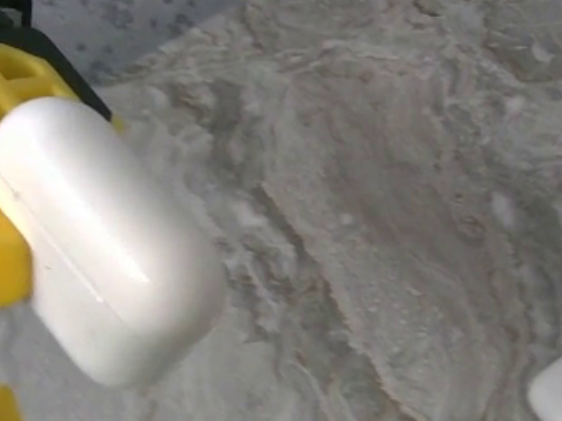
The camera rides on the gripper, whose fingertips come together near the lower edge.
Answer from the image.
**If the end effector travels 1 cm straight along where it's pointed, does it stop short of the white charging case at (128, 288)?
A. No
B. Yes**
B

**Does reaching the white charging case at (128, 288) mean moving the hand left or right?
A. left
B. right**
A

